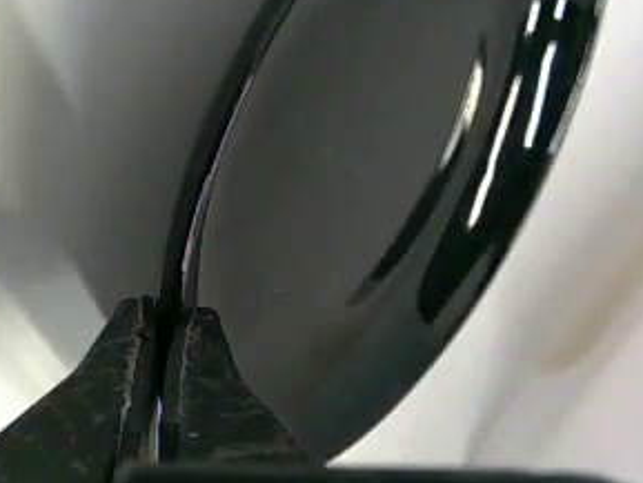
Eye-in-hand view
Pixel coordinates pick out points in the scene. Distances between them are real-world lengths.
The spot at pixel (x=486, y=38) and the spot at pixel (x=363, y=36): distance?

5.2cm

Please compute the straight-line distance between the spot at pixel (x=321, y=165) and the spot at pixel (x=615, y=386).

20.5cm

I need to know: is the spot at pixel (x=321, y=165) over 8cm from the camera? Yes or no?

Yes

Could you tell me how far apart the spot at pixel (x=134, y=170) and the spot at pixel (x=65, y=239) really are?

1.9cm

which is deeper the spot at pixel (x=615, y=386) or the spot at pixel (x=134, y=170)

The spot at pixel (x=615, y=386)

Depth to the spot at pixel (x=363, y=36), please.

17.7cm

